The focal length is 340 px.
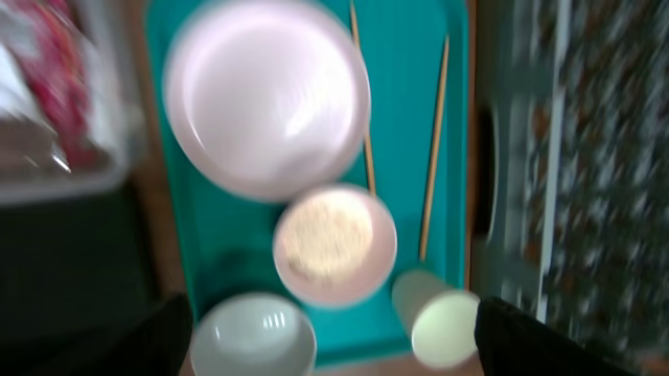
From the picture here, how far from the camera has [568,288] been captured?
0.428 m

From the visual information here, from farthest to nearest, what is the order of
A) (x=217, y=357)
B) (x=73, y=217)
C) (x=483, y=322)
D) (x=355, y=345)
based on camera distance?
(x=355, y=345) > (x=217, y=357) > (x=73, y=217) > (x=483, y=322)

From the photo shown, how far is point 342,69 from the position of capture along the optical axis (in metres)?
0.330

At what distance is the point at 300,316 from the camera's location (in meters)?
0.334

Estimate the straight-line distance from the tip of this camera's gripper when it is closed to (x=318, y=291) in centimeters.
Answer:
26.3

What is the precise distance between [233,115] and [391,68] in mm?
166

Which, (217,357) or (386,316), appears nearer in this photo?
(217,357)

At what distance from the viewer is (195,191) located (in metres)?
0.335

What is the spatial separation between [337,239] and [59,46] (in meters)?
0.290

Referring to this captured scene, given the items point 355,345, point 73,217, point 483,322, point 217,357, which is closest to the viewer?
point 483,322

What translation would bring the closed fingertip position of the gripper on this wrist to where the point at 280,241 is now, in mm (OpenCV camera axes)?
(-51, 16, 229)

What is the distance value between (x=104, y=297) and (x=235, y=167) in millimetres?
182

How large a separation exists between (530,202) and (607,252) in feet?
0.658

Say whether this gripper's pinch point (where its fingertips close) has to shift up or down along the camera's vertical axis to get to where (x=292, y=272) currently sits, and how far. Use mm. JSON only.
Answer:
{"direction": "down", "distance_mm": 51}

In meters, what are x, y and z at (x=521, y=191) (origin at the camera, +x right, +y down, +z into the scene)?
(0.183, 0.002, 0.332)

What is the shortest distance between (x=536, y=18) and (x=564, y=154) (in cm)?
17.7

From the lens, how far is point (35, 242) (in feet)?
1.025

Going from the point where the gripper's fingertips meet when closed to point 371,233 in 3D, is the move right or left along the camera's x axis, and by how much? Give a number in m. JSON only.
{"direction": "right", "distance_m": 0.038}

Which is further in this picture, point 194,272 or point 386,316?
point 386,316

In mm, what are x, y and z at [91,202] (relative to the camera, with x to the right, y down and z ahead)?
(-229, 12, 315)

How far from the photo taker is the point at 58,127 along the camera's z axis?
0.281m

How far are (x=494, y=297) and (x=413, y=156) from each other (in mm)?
182

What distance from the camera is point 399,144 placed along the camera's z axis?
14.41 inches

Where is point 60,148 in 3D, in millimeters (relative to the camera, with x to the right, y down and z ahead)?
(-239, -35, 292)

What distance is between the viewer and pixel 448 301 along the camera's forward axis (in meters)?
0.317

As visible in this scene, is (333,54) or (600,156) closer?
(333,54)

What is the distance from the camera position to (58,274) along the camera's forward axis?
12.62 inches
